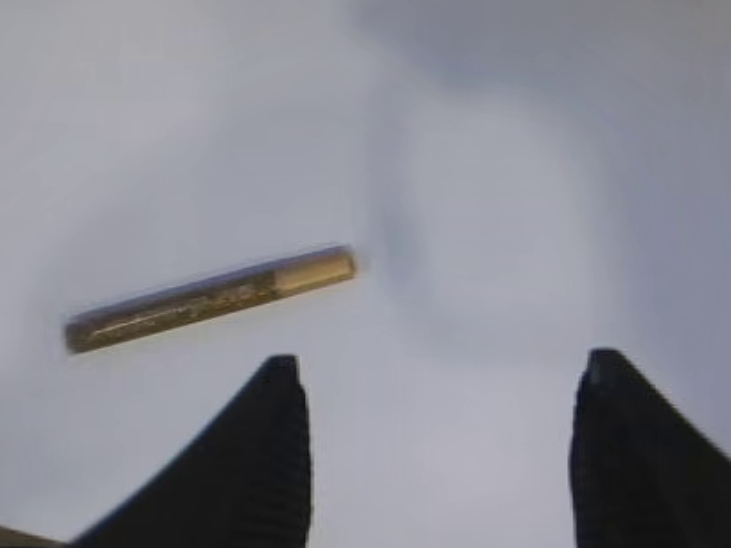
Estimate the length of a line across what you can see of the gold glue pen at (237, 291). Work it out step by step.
True size ≈ 13.0 cm
Edge pixels: (67, 337), (354, 260)
Apparent size = sqrt((354 - 67)^2 + (337 - 260)^2) = 297 px
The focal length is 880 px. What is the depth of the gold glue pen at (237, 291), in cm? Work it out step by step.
Distance = focal length * true size / apparent size = 880 * 13.0 / 297 = 38.5 cm
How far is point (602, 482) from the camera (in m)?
0.10
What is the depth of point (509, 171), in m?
0.37
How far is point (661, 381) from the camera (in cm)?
36.6
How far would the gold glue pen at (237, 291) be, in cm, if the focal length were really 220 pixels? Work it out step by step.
Distance = focal length * true size / apparent size = 220 * 13.0 / 297 = 9.6 cm
